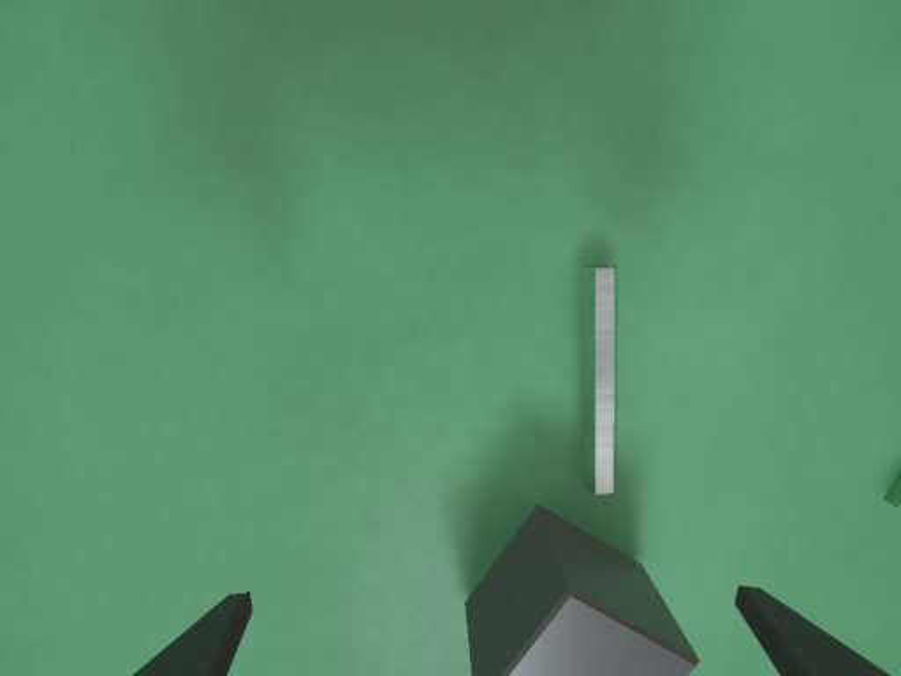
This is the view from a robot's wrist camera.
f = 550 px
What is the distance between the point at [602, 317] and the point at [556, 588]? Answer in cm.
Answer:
6.8 centimetres
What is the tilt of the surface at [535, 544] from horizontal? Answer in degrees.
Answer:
90°
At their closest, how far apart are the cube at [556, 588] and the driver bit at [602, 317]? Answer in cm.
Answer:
1.2 centimetres
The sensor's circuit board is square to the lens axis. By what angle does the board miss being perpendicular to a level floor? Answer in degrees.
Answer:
77°
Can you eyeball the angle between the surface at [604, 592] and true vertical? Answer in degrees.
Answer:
0°
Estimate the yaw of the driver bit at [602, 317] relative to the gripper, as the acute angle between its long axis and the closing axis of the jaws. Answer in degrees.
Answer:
86°
